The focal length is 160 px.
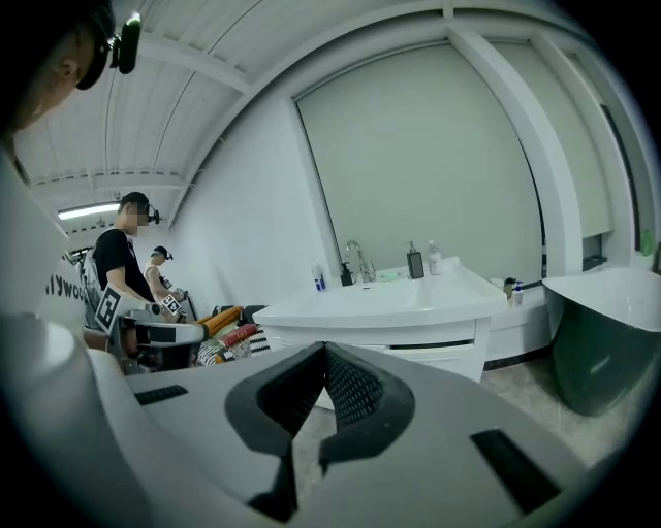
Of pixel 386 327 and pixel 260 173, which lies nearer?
pixel 386 327

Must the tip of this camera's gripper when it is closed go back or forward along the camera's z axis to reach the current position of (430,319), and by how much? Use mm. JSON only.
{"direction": "forward", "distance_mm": 263}

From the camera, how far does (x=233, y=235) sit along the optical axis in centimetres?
150.4

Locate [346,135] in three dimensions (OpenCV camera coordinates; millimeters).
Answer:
(127, -974, 970)

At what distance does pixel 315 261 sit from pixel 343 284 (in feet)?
0.75

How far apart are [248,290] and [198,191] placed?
5.865ft

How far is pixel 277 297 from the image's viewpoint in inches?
53.93

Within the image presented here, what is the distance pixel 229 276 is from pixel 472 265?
2.32 meters

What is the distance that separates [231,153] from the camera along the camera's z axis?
134.0 cm

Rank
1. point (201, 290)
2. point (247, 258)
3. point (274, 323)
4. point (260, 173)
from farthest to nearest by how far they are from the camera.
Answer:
1. point (201, 290)
2. point (247, 258)
3. point (260, 173)
4. point (274, 323)

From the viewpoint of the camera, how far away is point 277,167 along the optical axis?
110.5cm

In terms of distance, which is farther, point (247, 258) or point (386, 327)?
point (247, 258)

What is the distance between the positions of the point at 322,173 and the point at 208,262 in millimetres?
2021

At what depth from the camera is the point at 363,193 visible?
1.03 metres

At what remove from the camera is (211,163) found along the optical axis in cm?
156.2

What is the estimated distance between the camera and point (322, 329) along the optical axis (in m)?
0.58

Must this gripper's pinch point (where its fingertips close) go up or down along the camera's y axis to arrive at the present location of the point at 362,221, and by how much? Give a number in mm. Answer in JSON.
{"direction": "up", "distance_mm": 367}

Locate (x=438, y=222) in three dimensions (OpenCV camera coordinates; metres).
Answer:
(0.695, -0.274, 0.861)

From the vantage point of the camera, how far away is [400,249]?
1.01 metres

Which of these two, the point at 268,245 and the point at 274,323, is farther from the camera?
the point at 268,245

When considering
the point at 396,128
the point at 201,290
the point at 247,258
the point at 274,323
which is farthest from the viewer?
the point at 201,290

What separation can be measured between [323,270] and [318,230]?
27.9 centimetres

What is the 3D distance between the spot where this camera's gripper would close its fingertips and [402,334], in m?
0.45

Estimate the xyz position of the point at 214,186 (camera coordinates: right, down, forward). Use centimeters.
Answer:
(-145.2, -99.7, 157.9)

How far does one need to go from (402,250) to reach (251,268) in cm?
135.8

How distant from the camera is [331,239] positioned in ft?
3.76

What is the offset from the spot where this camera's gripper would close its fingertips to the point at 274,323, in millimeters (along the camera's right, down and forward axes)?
(-247, 215, 562)
